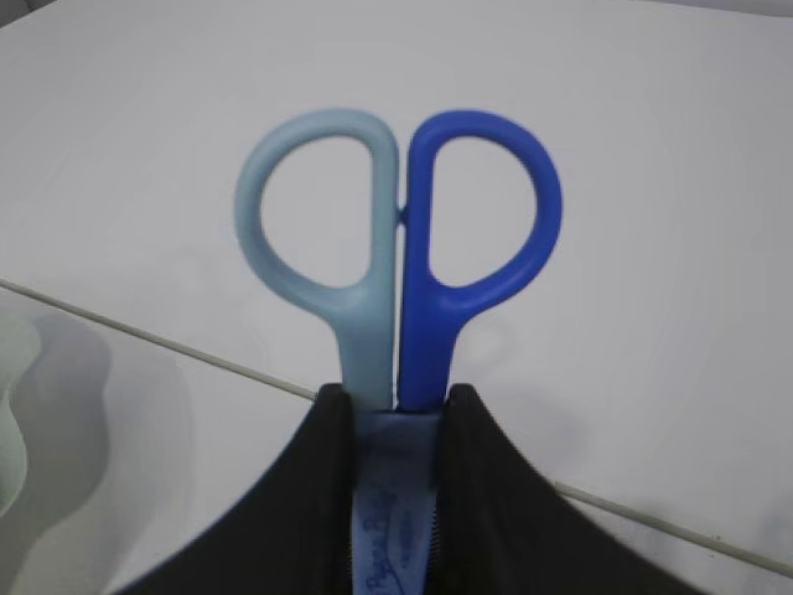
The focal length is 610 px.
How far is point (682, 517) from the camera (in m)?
0.254
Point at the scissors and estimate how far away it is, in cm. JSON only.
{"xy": [359, 310], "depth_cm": 10.5}
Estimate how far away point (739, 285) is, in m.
0.345
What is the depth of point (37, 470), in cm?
28.7
